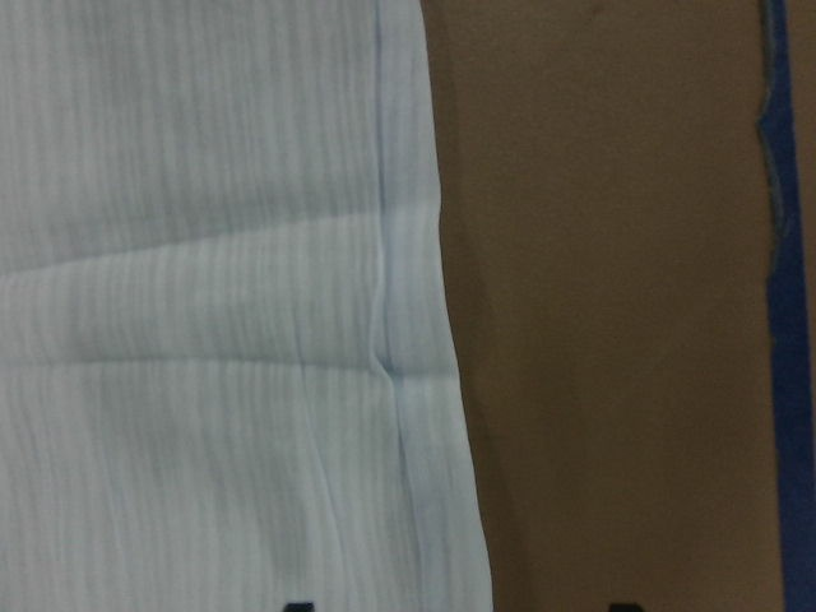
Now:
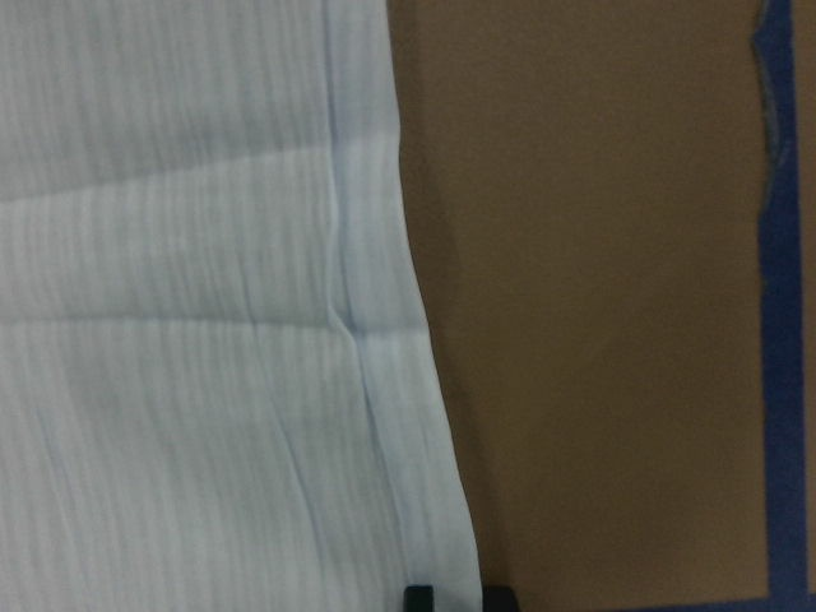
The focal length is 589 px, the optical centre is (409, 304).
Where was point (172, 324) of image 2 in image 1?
[230, 365]
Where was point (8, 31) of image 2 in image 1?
[105, 110]
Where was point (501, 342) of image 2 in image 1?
[529, 391]
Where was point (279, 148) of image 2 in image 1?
[334, 214]
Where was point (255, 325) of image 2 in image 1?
[304, 367]
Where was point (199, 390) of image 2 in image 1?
[251, 428]
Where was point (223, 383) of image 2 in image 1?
[274, 421]
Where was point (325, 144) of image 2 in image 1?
[374, 211]
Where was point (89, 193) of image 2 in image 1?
[166, 249]
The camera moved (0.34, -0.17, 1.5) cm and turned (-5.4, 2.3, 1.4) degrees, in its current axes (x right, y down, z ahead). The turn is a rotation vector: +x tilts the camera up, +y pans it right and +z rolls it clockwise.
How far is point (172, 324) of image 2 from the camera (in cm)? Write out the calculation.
In image 1: (230, 365)
Lens distortion: small
Without the rotation = (230, 365) rotated by (5.4, -2.3, -1.4) degrees = (206, 314)
Disparity in x = 206 - 172 = 34 px
Pixels from centre = 206 - 409 = -203 px
Depth = (focal length * move right - pixels from centre * move ahead) / disparity = (589 * 0.34 - (-203) * 1.5) / 34 = (200.26 - (-304.5)) / 34 = 504.76 / 34 = 14.8 cm
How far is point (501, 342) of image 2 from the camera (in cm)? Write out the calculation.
In image 1: (529, 391)
Lens distortion: small
Without the rotation = (529, 391) rotated by (5.4, -2.3, -1.4) degrees = (505, 332)
Disparity in y = 332 - 342 = -10 px
Pixels from centre = 332 - 304 = 28 px
Depth = (focal length * move down - pixels from centre * move ahead) / disparity = (589 * (-0.17) - 28 * 1.5) / (-10) = (-100.13 - 42) / (-10) = -142.13 / (-10) = 14.2 cm
